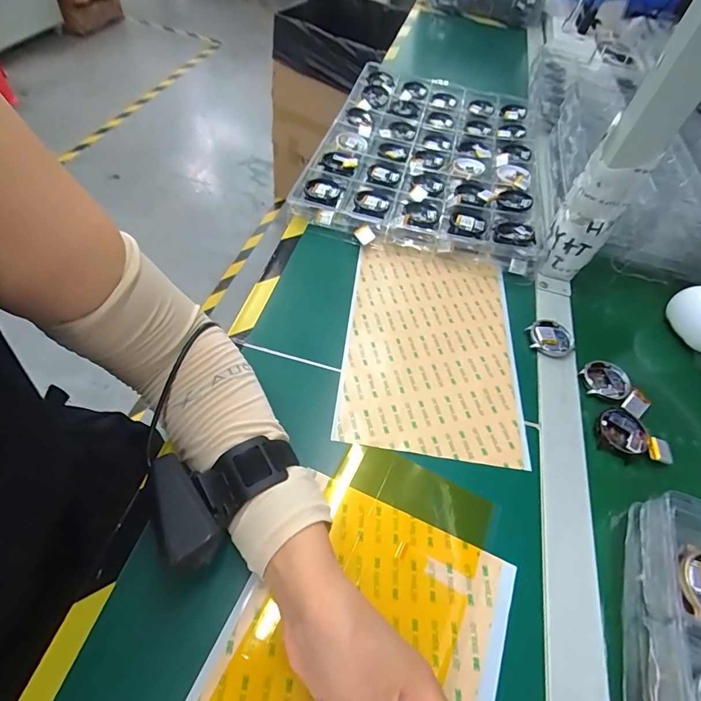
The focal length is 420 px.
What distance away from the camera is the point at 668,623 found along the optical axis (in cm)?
25.6

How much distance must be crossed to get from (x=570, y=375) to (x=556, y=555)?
177mm

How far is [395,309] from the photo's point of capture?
443mm

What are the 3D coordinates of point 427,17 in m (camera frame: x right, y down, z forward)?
(0.202, -0.877, 1.105)

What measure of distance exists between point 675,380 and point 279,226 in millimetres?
1489

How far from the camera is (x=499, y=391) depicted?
39.3 cm

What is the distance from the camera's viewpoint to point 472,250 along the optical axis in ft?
1.587

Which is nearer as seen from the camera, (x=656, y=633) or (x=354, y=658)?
(x=354, y=658)

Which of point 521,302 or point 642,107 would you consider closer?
point 642,107

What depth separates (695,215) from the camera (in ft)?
1.614

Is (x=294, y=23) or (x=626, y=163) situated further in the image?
(x=294, y=23)

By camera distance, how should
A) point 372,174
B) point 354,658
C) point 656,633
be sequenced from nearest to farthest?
point 354,658
point 656,633
point 372,174

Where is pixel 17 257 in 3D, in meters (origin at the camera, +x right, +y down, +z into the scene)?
(-0.151, -0.042, 0.190)

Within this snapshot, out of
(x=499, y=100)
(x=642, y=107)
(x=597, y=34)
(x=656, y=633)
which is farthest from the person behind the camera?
(x=597, y=34)

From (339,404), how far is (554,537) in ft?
0.639

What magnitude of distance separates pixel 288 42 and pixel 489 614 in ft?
5.091

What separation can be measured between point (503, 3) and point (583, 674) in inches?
54.89

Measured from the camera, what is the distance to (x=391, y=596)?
0.287 m

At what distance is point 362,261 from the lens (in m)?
0.480

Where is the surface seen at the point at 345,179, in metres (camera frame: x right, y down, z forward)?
(-0.007, -0.218, 0.533)

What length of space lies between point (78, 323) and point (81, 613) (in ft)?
0.598

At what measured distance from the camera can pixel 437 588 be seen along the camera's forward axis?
0.292 meters

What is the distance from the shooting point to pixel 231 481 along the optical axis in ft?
0.871
